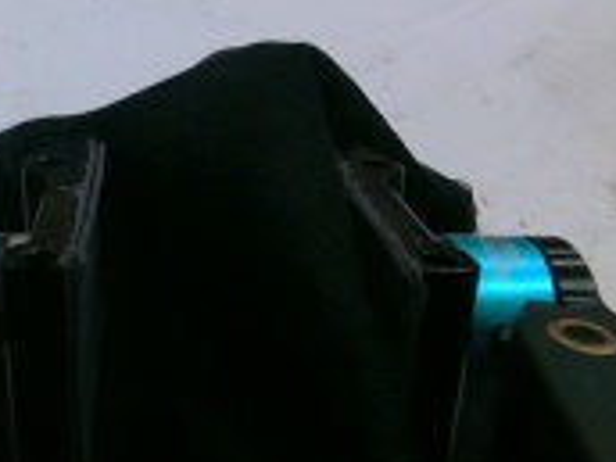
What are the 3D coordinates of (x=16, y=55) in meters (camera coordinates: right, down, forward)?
(-0.132, -0.080, 0.331)

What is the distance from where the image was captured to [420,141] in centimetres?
34.9

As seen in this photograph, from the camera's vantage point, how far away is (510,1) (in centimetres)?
45.2

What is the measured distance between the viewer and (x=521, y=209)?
0.334m

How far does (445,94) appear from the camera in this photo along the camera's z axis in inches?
14.85

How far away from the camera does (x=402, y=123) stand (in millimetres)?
355

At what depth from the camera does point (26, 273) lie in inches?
2.93

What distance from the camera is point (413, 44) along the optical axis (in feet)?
1.320

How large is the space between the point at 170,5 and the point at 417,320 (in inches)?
13.11

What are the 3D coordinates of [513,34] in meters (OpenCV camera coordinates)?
(0.103, -0.103, 0.428)

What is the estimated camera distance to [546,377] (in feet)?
0.236

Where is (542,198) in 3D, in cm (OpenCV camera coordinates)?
(9.1, -1.4, 34.2)

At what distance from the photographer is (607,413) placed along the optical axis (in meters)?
0.068

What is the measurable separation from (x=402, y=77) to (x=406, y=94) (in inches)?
0.58
